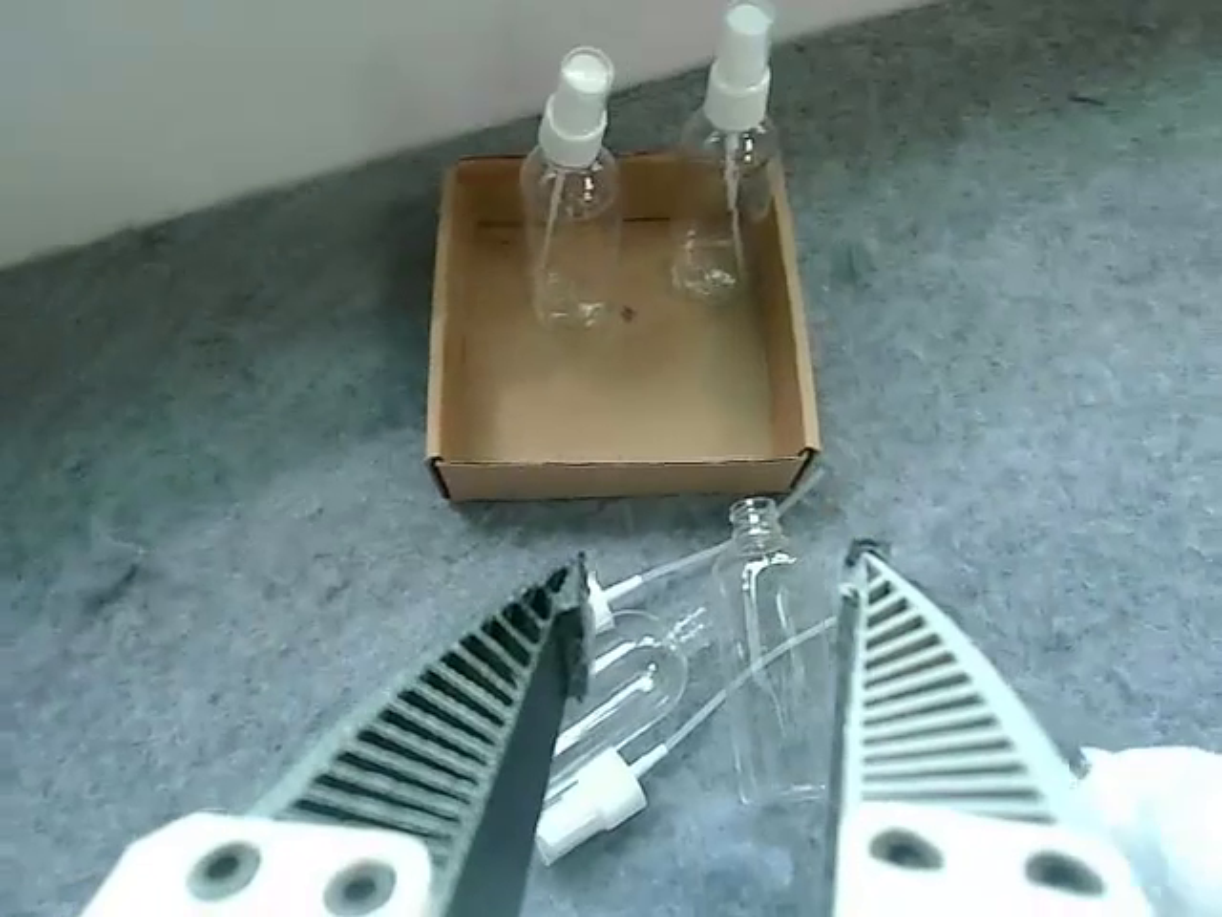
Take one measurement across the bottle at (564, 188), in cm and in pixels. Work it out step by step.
Physical size ≈ 3.9 cm
Edges: (522, 191), (617, 185)
Size in the image = √((617 - 522)² + (191 - 185)²) = 95 px
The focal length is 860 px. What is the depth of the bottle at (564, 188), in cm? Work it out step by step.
Distance = focal length · physical size / size in the image = 860 · 3.9 / 95 = 35.3 cm
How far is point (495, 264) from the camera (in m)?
0.42
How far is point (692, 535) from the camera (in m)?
0.37
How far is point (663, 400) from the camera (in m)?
0.39
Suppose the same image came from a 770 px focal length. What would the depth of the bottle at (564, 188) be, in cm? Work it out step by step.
Distance = focal length · physical size / size in the image = 770 · 3.9 / 95 = 31.6 cm
